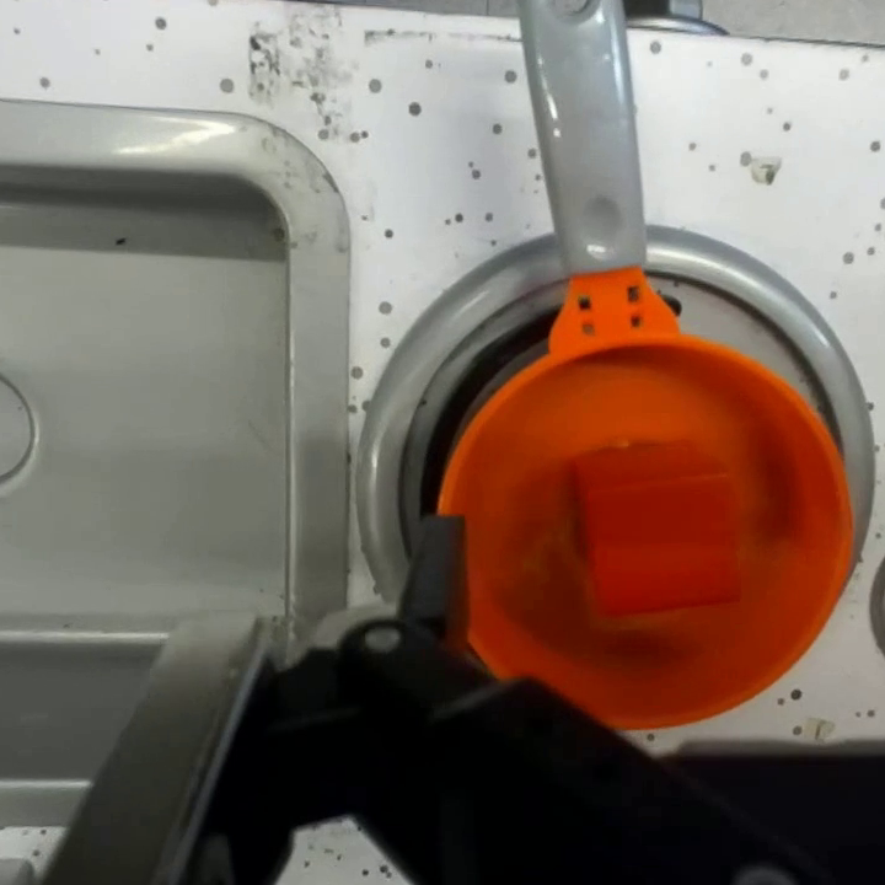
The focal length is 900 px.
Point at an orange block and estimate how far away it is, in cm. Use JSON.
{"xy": [659, 531], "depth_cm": 19.0}
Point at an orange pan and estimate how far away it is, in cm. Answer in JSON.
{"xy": [686, 675], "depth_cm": 20.6}
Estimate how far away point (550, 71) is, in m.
0.171
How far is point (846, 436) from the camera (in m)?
0.232
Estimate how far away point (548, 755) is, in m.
0.087
